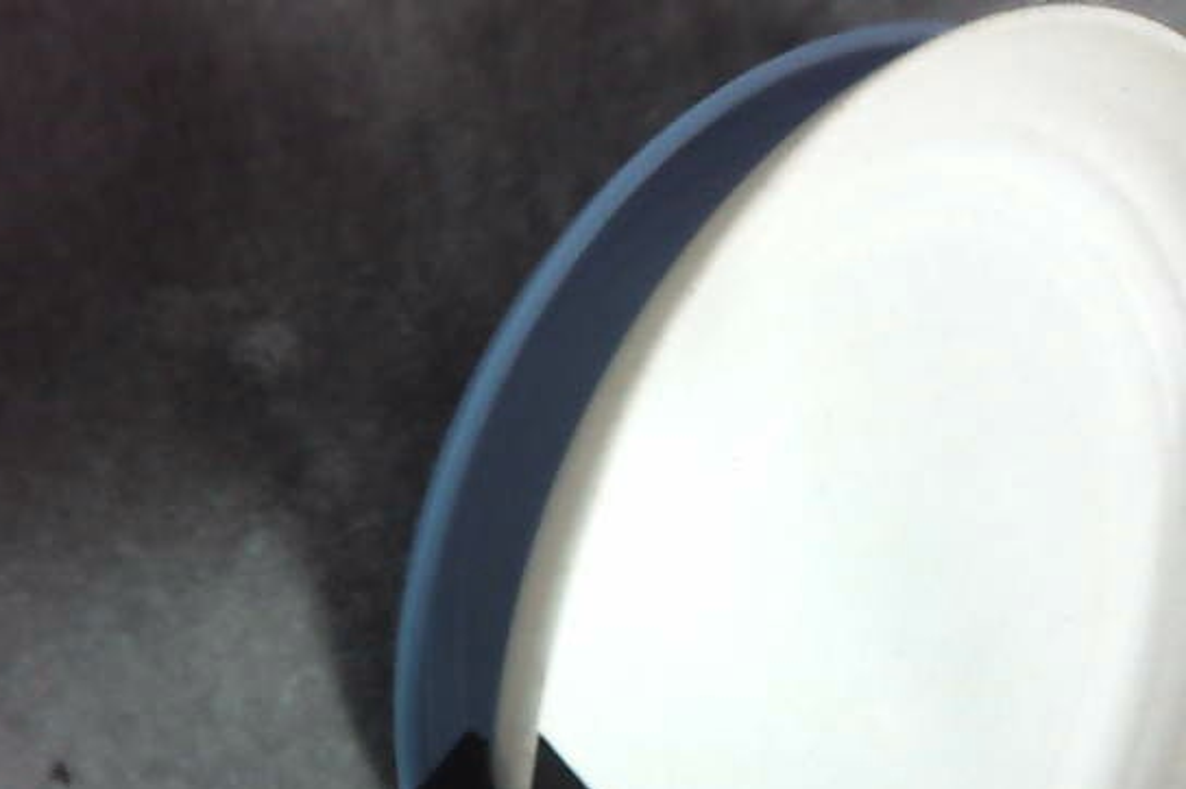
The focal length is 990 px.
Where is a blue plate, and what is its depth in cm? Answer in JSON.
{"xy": [554, 347], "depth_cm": 13.8}
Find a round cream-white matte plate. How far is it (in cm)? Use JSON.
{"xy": [849, 626], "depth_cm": 16.5}
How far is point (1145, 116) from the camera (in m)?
0.152
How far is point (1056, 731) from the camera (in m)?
0.209
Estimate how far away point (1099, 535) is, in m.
0.201
